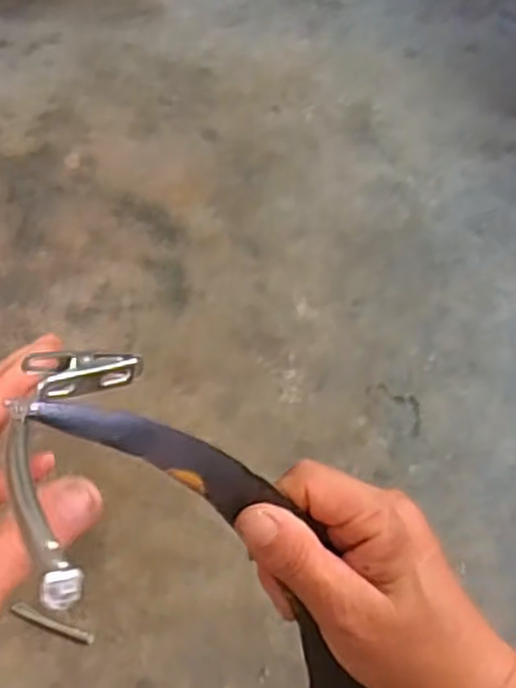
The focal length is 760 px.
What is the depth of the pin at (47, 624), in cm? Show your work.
Opposite edges: (11, 606), (93, 642)
True size ≈ 7.9 cm
Size in pixels = sqrt((93 - 11)^2 + (642 - 606)^2) = 90 px
Distance = focal length * true size / size in pixels = 760 * 7.9 / 90 = 66.7 cm
